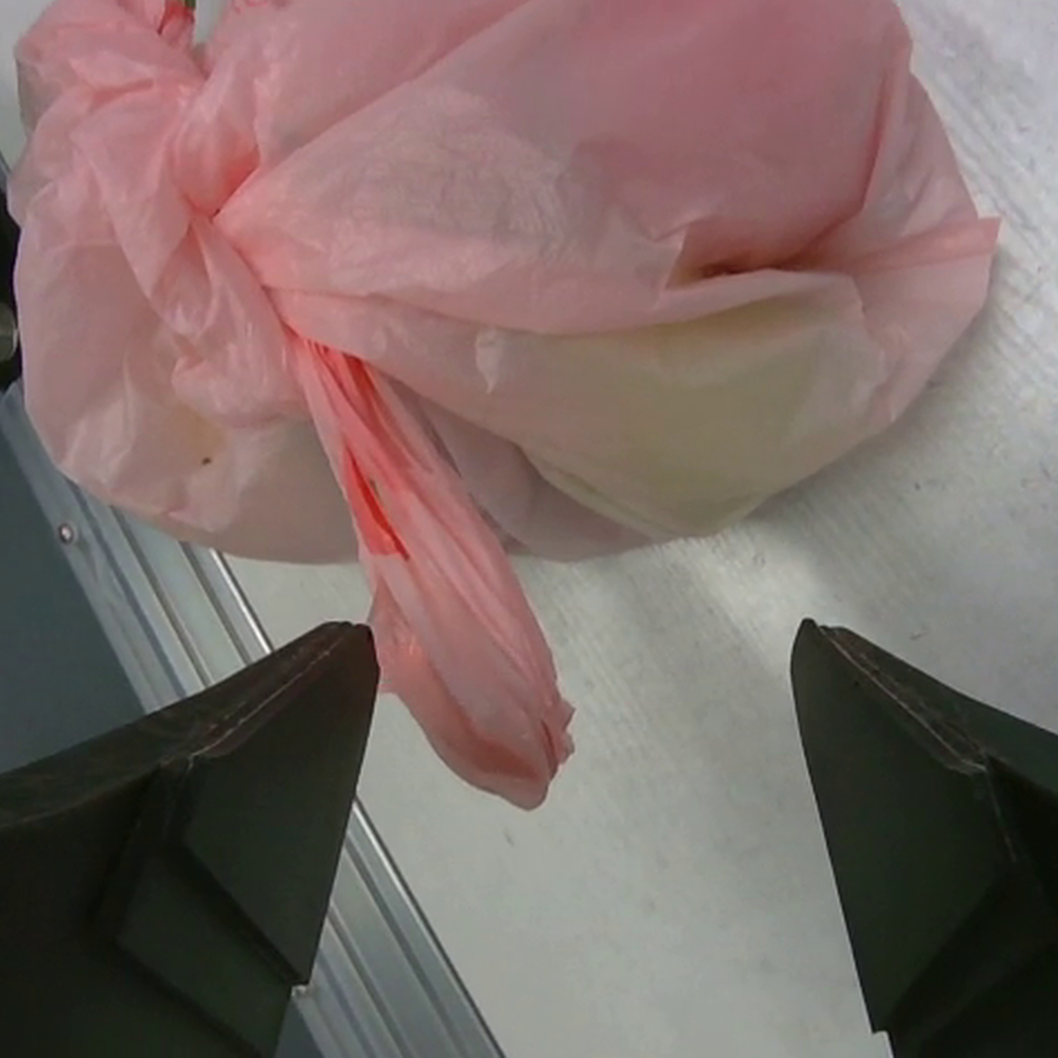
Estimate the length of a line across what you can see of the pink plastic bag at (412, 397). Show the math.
Actual span ≈ 21.4 cm
Opposite edges: (27, 397), (912, 397)
Span in the image = 912 − 27 = 885 px
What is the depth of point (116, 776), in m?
0.08
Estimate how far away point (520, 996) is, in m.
0.33
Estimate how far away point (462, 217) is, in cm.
16.5
